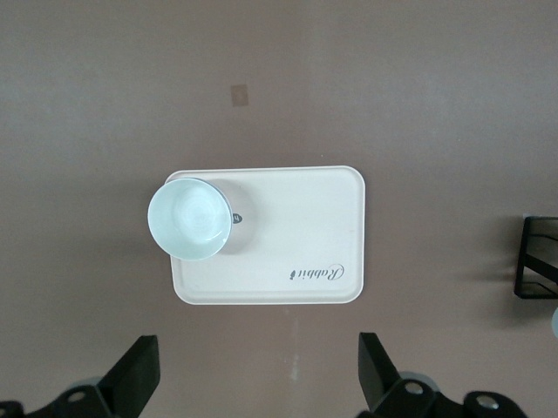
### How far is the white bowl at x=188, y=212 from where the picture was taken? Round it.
52 cm

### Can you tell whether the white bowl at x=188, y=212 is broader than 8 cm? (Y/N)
Y

